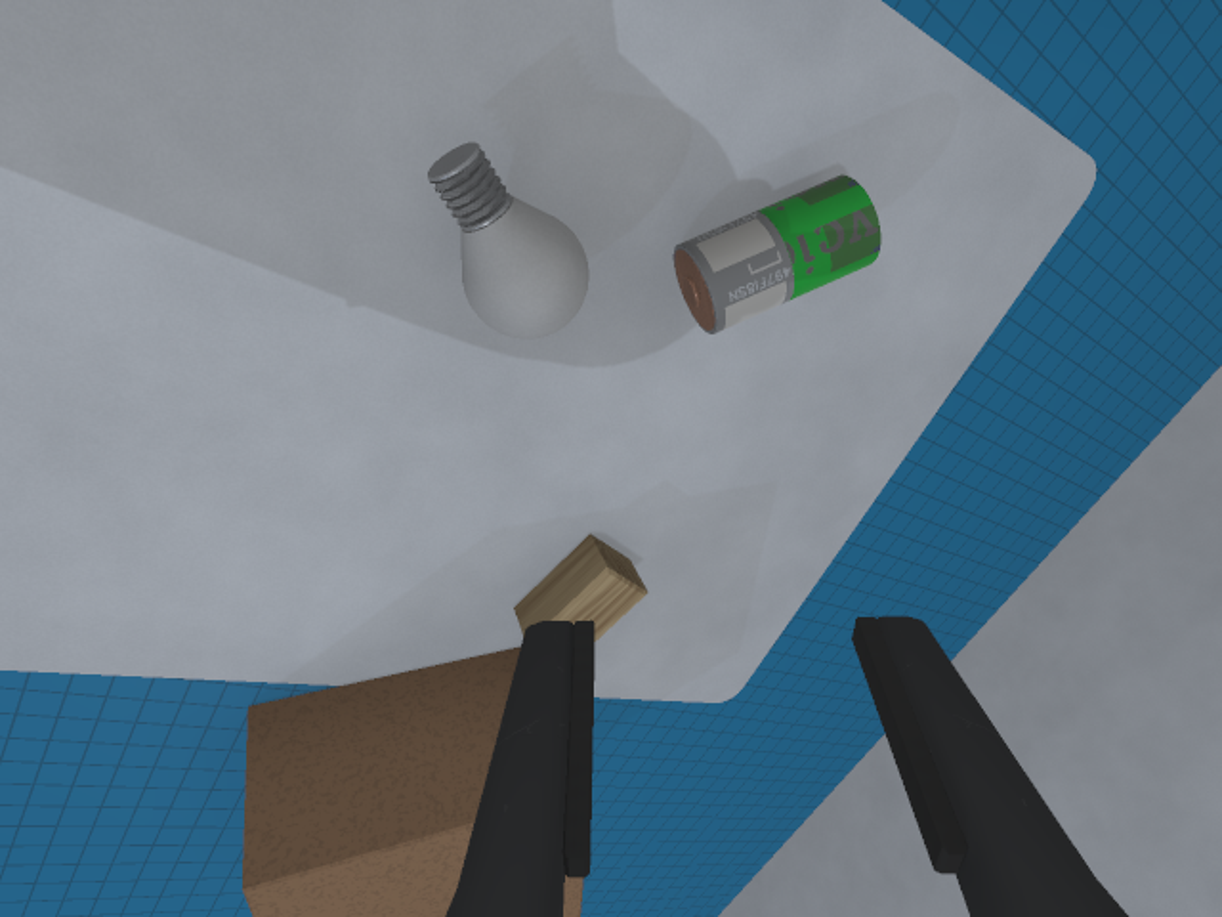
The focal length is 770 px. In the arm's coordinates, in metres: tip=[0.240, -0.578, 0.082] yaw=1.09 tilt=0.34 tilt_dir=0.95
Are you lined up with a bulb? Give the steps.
Bulb: at (510, 251)
Going straight down, the gripper lands at: (520, 304)
Error right in the picture: about 0.000 m
Error up in the picture: about 0.011 m
Picture right, in the arm's axes = (cos(yaw), sin(yaw)) = (cos(1.09), sin(1.09)) = (0.462, 0.887)
Picture up, in the arm's axes = (-sin(yaw), cos(yaw)) = (-0.887, 0.462)
Move = error right * picture right + error up * picture up = 0.000 * (0.462, 0.887) + 0.011 * (-0.887, 0.462) = (-0.010, 0.005) m
Target = tip + move = (0.240, -0.578) + (-0.010, 0.005) = (0.230, -0.573) m
Length of the move = sqrt((-0.010)^2 + 0.005^2) = 0.011 m
Lined up (within 0.02 m)? 0.011 < 0.02, so yes
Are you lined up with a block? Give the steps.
Block: at (585, 589)
Going straight down, the gripper lands at: (520, 304)
Error right in the picture: about 0.016 m
Error up in the picture: about -0.108 m
Picture right, in the arm's axes = (cos(yaw), sin(yaw)) = (cos(1.09), sin(1.09)) = (0.462, 0.887)
Picture up, in the arm's axes = (-sin(yaw), cos(yaw)) = (-0.887, 0.462)
Move = error right * picture right + error up * picture up = 0.016 * (0.462, 0.887) + (-0.108) * (-0.887, 0.462) = (0.103, -0.036) m
Target = tip + move = (0.240, -0.578) + (0.103, -0.036) = (0.343, -0.614) m
Length of the move = sqrt(0.103^2 + (-0.036)^2) = 0.109 m
Lined up (within 0.02 m)? 0.109 >= 0.02, so no
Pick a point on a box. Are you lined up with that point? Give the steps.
Box: at (373, 791)
Going straight down, the gripper lands at: (520, 304)
Error right in the picture: about -0.061 m
Error up in the picture: about -0.142 m
Picture right, in the arm's axes = (cos(yaw), sin(yaw)) = (cos(1.09), sin(1.09)) = (0.462, 0.887)
Picture up, in the arm's axes = (-sin(yaw), cos(yaw)) = (-0.887, 0.462)
Move = error right * picture right + error up * picture up = -0.061 * (0.462, 0.887) + (-0.142) * (-0.887, 0.462) = (0.098, -0.120) m
Target = tip + move = (0.240, -0.578) + (0.098, -0.120) = (0.338, -0.698) m
Length of the move = sqrt(0.098^2 + (-0.120)^2) = 0.155 m
Lined up (within 0.02 m)? 0.155 >= 0.02, so no
